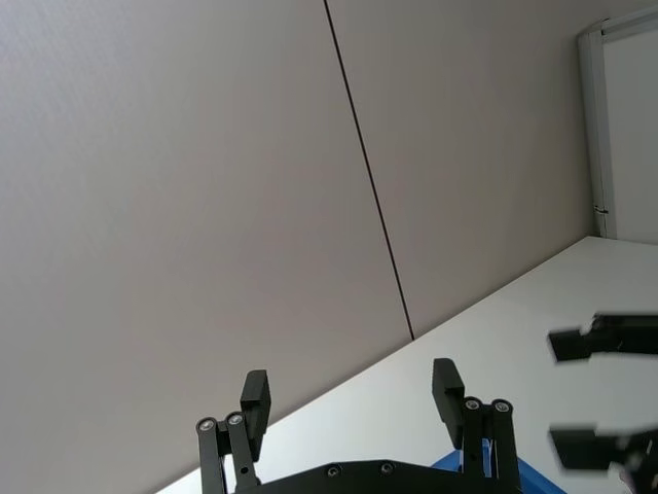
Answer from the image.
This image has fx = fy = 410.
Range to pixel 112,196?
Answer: 415 millimeters
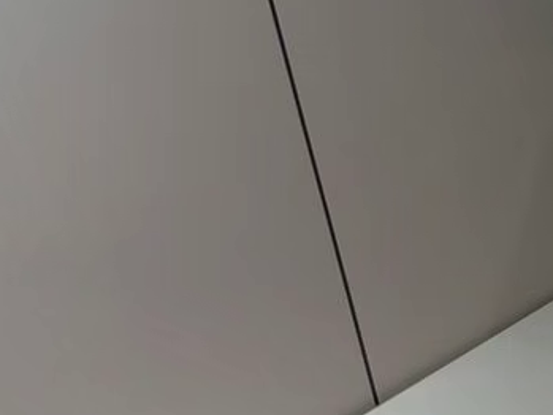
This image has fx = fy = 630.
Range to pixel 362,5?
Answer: 562 millimeters
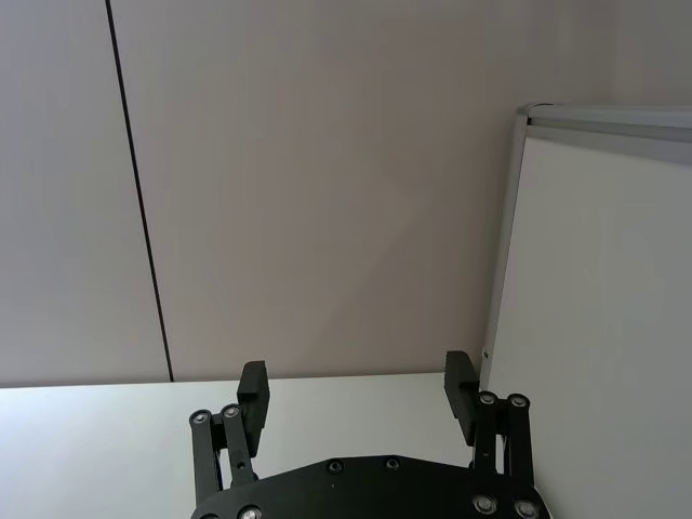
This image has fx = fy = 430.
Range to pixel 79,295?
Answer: 542 millimeters
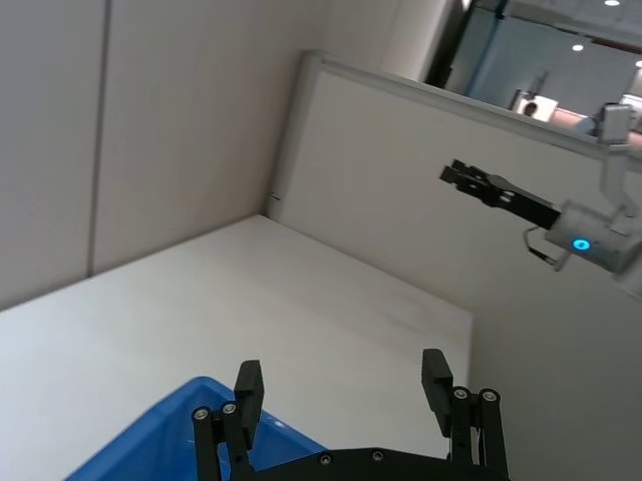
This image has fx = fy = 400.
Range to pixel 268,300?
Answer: 594 millimeters
